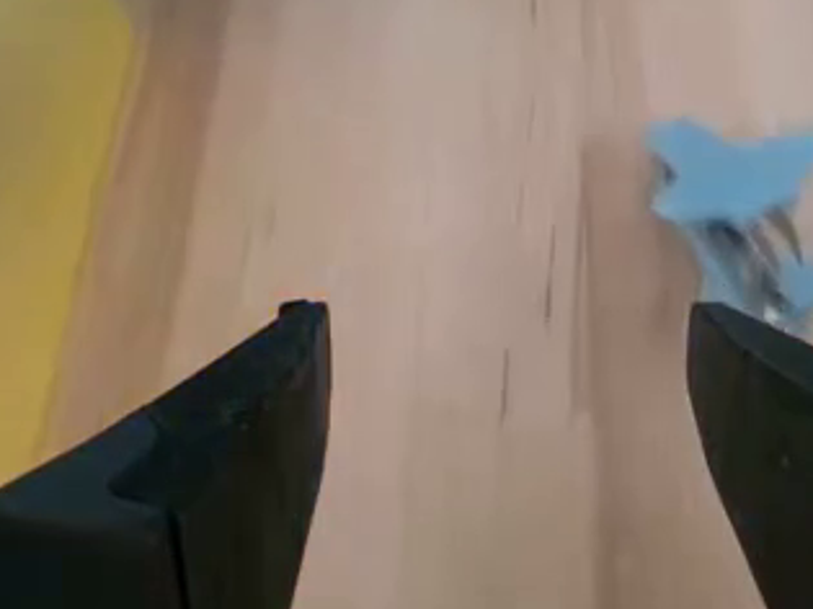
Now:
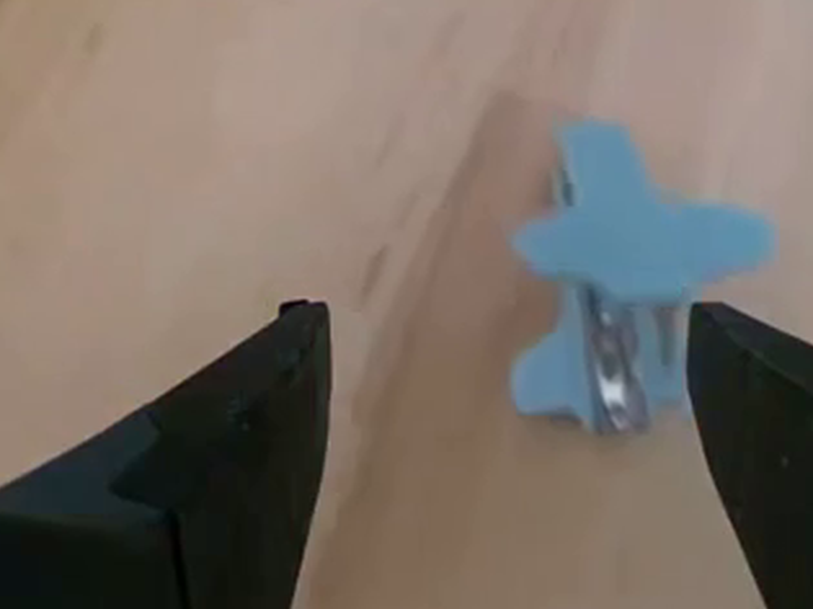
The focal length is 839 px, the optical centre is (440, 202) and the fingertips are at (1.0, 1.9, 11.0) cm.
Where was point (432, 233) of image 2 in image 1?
[580, 249]
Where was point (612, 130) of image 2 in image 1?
[680, 120]
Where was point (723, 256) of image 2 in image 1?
[801, 164]
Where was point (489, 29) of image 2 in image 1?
[557, 94]
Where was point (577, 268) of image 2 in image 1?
[702, 215]
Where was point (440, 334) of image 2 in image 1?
[615, 321]
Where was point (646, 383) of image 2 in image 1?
[792, 294]
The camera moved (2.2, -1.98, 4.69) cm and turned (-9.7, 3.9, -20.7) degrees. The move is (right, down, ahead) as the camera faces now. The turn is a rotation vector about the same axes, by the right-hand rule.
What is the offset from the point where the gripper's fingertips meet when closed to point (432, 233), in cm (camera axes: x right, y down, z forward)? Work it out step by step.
Same point in image 1: (580, 249)
Lens distortion: small
With the camera's turn undone = (580, 249) rotated by (9.7, -3.9, 20.7) degrees = (523, 146)
Parallax in x = 523 - 432 = 91 px
Pixels from centre = 523 - 440 = 83 px
Depth = (focal length × move right - pixels from centre × move ahead) / parallax = (839 × 2.2 - 83 × 4.69) / 91 = (1845.8 - 389.27) / 91 = 1456.53 / 91 = 16.0 cm
Right of the camera = (x - centre x) × depth / focal length = (432 - 440) × 16.0 / 839 = -0.2 cm
Down from the camera = (y - centre y) × depth / focal length = (233 - 202) × 16.0 / 839 = 0.6 cm
Offset = (right, down, depth) - fingertips = (-0.2, 0.6, 16.0) - (1.0, 1.9, 11.0) = (-1.2, -1.3, 5.0) cm
Between the fingers? no
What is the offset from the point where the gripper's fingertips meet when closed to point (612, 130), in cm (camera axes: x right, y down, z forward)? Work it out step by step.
Same point in image 1: (680, 120)
Lens distortion: small
With the camera's turn undone = (680, 120) rotated by (9.7, -3.9, 20.7) degrees = (664, 61)
Parallax in y = 61 - 130 = -69 px
Pixels from centre = 61 - 202 = -141 px
Depth = (focal length × move down - pixels from centre × move ahead) / parallax = (839 × (-1.98) - (-141) × 4.69) / (-69) = (-1661.22 - (-661.29)) / (-69) = -999.93 / (-69) = 14.5 cm
Right of the camera = (x - centre x) × depth / focal length = (612 - 440) × 14.5 / 839 = 3.0 cm
Down from the camera = (y - centre y) × depth / focal length = (130 - 202) × 14.5 / 839 = -1.2 cm
Offset = (right, down, depth) - fingertips = (3.0, -1.2, 14.5) - (1.0, 1.9, 11.0) = (2.0, -3.1, 3.5) cm
Between the fingers? no
